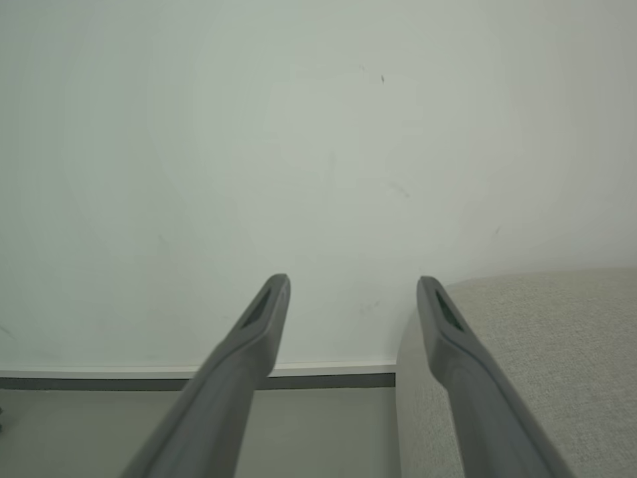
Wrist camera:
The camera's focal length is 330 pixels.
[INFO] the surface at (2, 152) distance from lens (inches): 24
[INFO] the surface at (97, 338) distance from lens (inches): 30
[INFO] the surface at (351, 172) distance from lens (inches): 21
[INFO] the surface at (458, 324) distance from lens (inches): 3
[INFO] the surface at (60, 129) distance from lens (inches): 23
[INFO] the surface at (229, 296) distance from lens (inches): 26
